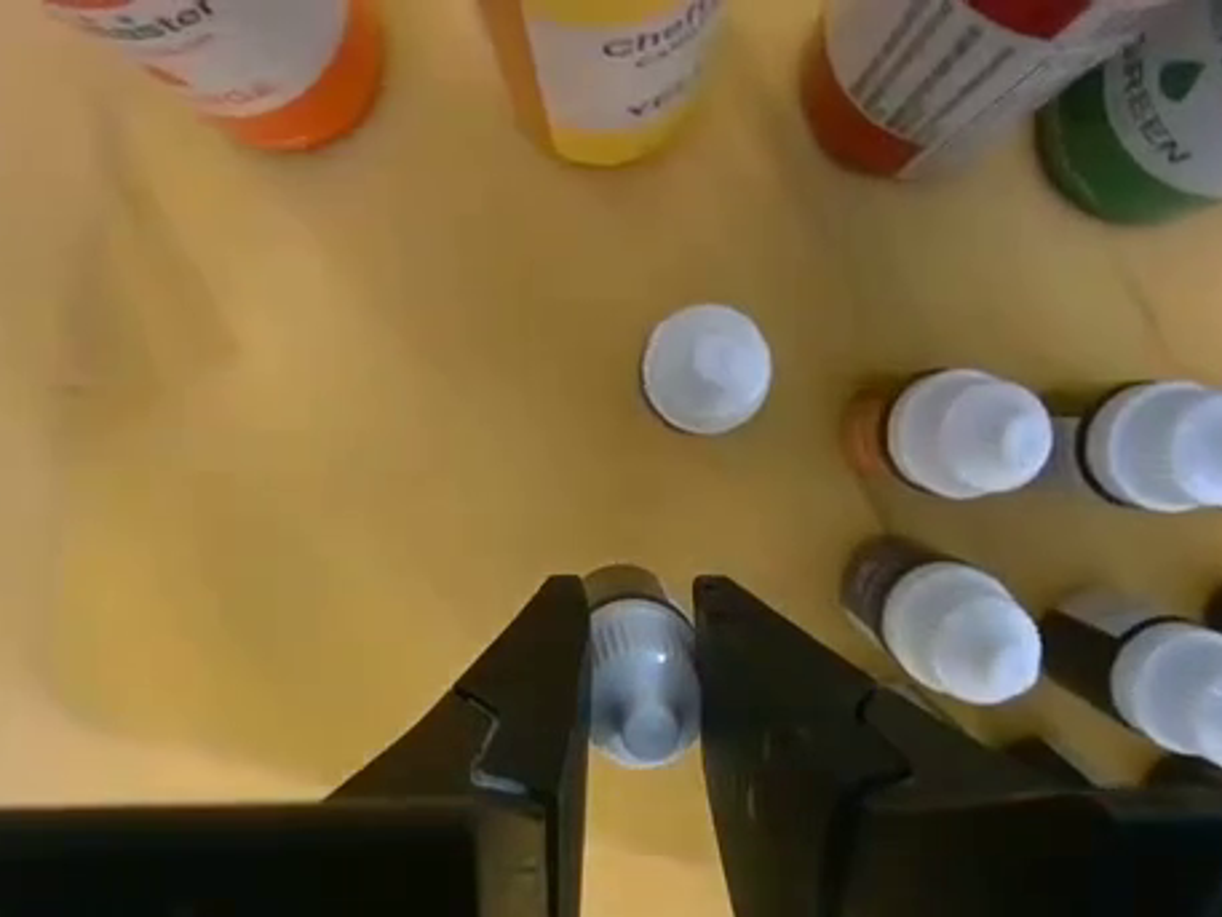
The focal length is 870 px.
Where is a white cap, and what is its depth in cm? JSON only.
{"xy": [704, 356], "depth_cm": 11.2}
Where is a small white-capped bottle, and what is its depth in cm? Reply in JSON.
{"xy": [947, 431], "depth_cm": 11.2}
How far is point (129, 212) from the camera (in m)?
0.16
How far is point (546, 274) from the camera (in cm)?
15.3
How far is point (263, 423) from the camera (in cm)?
15.8
